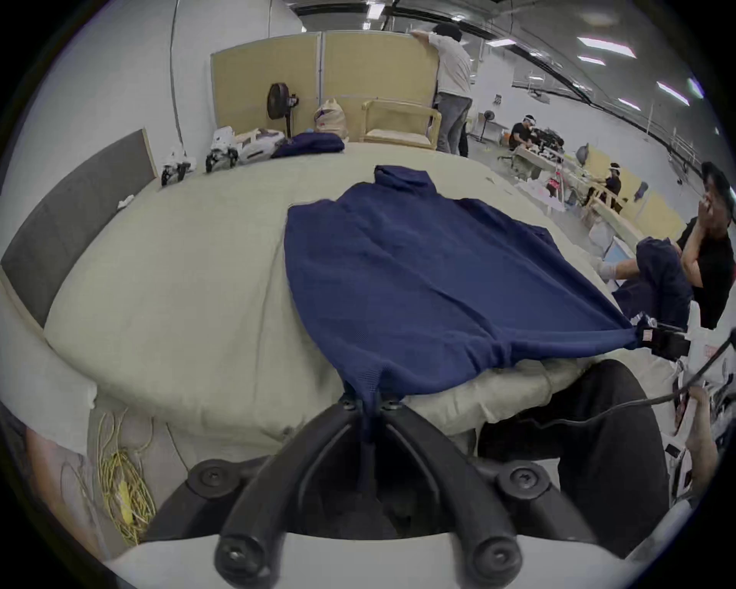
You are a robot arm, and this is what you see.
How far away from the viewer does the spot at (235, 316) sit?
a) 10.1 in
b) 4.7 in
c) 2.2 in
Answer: a
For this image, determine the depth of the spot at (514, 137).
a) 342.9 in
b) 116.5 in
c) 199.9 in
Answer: b
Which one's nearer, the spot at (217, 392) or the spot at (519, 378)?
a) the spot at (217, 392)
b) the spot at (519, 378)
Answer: a
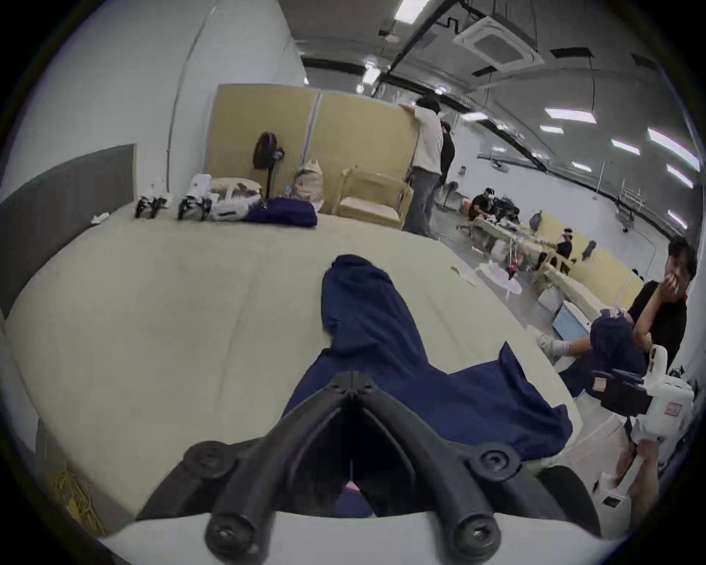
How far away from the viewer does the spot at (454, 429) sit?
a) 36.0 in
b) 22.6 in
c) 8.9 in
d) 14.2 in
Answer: c
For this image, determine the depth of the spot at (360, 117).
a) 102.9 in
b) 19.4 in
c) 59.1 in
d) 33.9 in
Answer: c
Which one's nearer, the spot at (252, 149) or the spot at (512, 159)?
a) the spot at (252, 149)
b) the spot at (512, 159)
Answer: a
